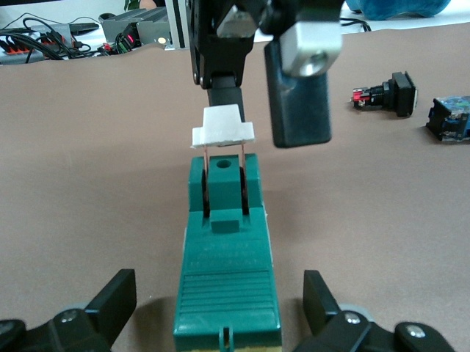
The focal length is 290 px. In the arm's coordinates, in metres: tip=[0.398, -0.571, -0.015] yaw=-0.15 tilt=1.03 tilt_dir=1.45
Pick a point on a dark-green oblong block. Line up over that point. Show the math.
Dark-green oblong block: at (226, 279)
Spot straight below the gripper: (219, 286)
Offset right in the image ~ 0.007 m
Offset up in the image ~ -0.021 m, after correcting for the viewing angle (in raw pixels, the point is above the landing spot)
Image right, in the arm's axes = (cos(yaw), sin(yaw)) = (cos(-0.15), sin(-0.15)) = (0.989, -0.149)
Image up, in the arm's axes = (-sin(yaw), cos(yaw)) = (0.149, 0.989)
Move = offset right * image right + offset up * image up = 0.007 * (0.989, -0.149) + (-0.021) * (0.149, 0.989) = (0.004, -0.022) m
Goal = tip + move = (0.398, -0.571) + (0.004, -0.022) = (0.402, -0.593) m
Distance to move = sqrt(0.004**2 + (-0.022)**2) = 0.022 m
Lined up already (within 0.02 m)? 0.022 >= 0.02, so no
